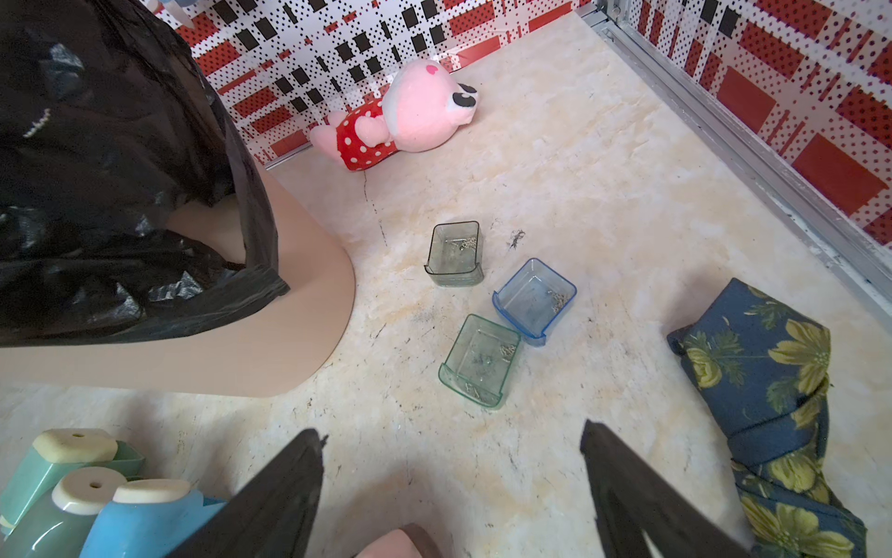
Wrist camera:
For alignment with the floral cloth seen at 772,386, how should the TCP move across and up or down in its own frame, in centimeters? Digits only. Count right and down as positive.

(19.1, 5.1)

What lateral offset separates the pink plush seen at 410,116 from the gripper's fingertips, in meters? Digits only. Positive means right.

-0.047

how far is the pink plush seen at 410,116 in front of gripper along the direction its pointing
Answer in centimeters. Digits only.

33.2

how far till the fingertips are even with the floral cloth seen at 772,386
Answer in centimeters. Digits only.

7.7

